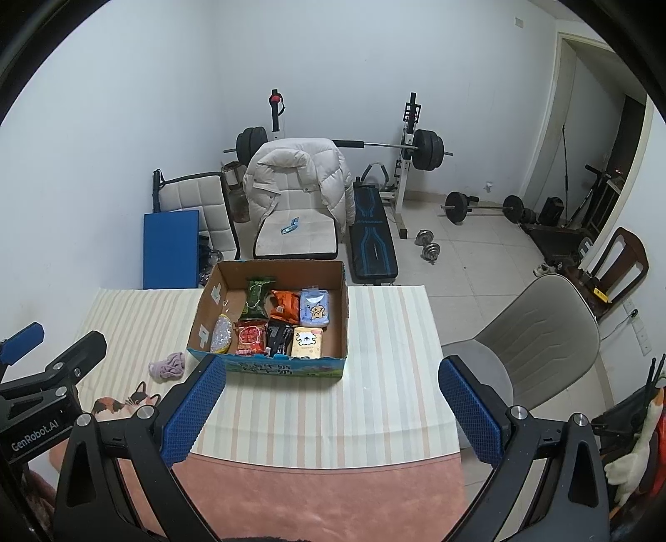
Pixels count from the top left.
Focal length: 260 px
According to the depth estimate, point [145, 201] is 96.5 cm from the camera.
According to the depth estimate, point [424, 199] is 231.9 cm from the camera.
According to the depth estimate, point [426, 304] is 68.9 cm from the camera.
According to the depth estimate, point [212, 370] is 10.0 cm from the camera.
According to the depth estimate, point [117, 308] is 64.9 cm from the camera.
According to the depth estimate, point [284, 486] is 39.0 cm from the camera.
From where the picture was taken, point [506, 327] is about 79.5 cm away.
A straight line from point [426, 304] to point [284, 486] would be 58.2 cm long.
